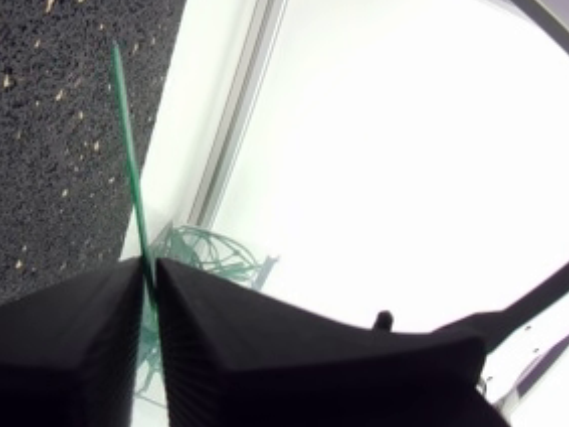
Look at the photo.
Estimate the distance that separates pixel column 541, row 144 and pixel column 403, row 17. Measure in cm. 32.1 cm.
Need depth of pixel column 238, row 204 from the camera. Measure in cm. 81.8 cm.
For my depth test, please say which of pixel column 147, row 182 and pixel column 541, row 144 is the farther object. Pixel column 541, row 144.
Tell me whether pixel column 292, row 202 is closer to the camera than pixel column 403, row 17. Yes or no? No.
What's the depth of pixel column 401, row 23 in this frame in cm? 63.8 cm.
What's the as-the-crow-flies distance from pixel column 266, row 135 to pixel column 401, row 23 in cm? 28.6 cm.
